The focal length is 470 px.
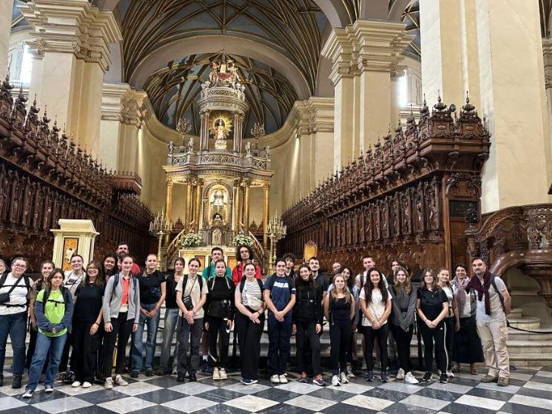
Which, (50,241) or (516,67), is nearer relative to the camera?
(516,67)

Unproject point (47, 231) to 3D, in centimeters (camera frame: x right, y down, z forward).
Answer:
(-507, 54, 1022)

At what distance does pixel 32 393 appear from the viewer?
13.4 feet

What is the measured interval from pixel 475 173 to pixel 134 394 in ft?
20.8

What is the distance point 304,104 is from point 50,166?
1444 centimetres

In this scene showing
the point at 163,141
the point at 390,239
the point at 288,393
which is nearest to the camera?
the point at 288,393

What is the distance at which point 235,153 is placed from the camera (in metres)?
23.3

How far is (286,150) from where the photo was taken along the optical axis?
2826 cm

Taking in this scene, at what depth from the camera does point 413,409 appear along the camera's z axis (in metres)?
4.01

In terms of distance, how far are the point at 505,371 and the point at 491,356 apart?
0.28 metres

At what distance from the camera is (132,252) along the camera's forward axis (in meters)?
19.4

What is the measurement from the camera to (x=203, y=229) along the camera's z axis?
21.6m

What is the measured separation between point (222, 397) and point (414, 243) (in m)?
5.54

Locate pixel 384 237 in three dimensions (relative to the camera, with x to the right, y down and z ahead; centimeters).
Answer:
(235, 65, 1028)

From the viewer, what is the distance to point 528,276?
23.0 feet

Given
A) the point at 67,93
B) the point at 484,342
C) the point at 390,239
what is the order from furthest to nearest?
the point at 67,93, the point at 390,239, the point at 484,342

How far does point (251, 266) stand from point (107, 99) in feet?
58.5

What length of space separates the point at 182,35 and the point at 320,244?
13420mm

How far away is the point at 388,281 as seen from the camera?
19.6ft

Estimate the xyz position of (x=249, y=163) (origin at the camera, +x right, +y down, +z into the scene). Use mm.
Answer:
(-1319, -2140, 23100)

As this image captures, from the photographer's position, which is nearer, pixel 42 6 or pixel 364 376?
pixel 364 376

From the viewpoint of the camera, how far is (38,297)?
171 inches
